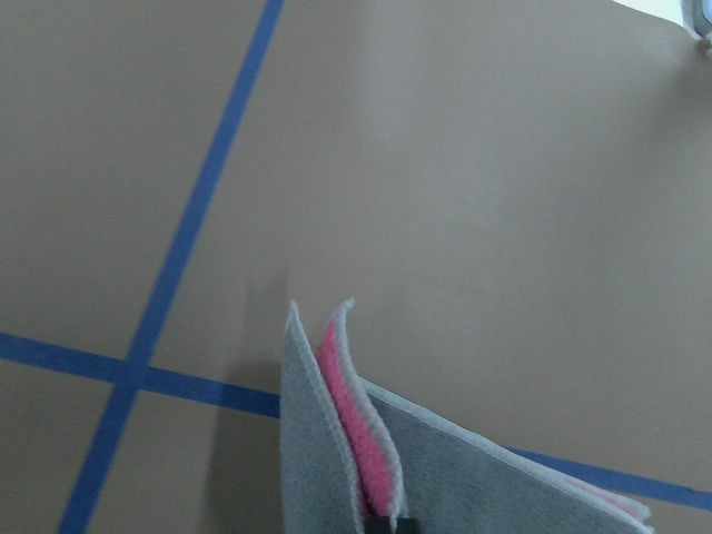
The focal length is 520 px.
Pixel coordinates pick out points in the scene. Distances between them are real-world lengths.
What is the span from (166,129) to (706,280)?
0.36 metres

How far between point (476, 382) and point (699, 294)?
19.2 cm

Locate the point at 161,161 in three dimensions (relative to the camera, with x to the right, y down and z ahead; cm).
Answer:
(-9.5, -5.3, 25.4)

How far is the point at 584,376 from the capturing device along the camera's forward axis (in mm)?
290

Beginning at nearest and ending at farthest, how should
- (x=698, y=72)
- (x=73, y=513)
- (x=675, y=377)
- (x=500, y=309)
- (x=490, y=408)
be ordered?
(x=73, y=513) < (x=490, y=408) < (x=500, y=309) < (x=675, y=377) < (x=698, y=72)

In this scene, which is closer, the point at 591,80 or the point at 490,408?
the point at 490,408

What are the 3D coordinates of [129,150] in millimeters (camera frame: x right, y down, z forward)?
(-109, -57, 249)

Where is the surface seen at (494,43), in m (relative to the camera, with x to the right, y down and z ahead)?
(0.100, -0.162, 0.371)

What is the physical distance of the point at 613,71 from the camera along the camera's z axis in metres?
0.41

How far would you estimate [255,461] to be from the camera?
21.8 cm

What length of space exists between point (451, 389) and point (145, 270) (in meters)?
0.16

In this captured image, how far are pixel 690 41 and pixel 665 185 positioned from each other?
0.603 feet

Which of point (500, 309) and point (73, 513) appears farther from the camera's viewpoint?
point (500, 309)

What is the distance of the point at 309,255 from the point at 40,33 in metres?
0.17

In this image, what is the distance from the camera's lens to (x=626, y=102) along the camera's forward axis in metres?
0.40

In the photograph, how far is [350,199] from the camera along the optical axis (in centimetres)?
28.3

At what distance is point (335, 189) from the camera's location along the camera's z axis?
281mm

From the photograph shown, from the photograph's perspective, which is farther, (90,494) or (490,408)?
(490,408)

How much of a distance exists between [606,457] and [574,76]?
0.27m

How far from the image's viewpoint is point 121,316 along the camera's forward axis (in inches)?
8.71

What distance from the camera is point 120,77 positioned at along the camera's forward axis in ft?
0.86

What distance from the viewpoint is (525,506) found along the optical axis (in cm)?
22.6

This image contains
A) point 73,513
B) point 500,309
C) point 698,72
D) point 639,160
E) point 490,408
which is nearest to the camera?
point 73,513
